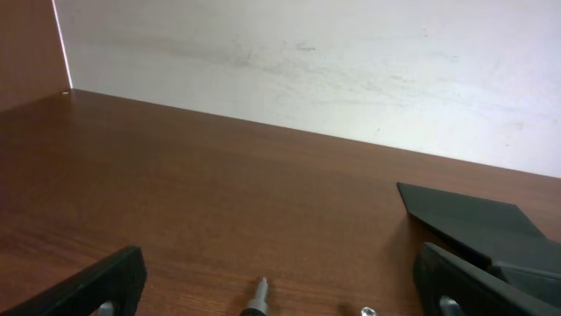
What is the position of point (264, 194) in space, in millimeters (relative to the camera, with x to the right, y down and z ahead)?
(-24, 52, 412)

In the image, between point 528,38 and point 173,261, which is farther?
point 528,38

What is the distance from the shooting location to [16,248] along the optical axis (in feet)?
0.903

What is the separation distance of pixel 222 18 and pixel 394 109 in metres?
0.388

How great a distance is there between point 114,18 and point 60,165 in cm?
33.5

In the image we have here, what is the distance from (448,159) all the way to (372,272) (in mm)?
423

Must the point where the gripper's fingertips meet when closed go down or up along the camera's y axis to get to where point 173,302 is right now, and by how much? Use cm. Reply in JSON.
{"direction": "down", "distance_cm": 9.5}

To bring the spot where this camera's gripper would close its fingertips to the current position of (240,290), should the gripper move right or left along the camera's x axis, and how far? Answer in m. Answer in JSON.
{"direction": "left", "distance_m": 0.038}

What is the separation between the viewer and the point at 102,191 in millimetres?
365

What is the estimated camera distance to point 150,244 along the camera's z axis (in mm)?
305

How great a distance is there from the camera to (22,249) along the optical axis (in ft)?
0.903

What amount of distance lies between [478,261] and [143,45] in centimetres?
65.6

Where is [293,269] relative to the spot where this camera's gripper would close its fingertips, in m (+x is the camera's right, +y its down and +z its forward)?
(0.014, 0.086, 0.210)

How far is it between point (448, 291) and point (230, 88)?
57.9 centimetres

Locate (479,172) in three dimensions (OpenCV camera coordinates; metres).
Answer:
(0.416, 0.029, 0.590)

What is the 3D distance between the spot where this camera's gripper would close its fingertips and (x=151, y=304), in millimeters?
213

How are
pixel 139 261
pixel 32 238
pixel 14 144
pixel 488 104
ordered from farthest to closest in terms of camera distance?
pixel 488 104
pixel 14 144
pixel 32 238
pixel 139 261

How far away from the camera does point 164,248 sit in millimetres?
302

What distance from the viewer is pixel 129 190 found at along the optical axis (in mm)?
377

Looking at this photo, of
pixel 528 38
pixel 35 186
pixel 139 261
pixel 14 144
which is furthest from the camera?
pixel 528 38

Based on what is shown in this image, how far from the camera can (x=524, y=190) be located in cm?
54.9

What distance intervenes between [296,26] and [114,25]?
37.0 cm

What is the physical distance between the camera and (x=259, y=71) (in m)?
0.582

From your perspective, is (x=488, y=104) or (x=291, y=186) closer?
(x=291, y=186)

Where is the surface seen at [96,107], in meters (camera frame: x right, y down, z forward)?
(-0.378, -0.105, 0.580)

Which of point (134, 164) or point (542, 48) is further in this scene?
point (542, 48)

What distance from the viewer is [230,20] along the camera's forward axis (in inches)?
21.35
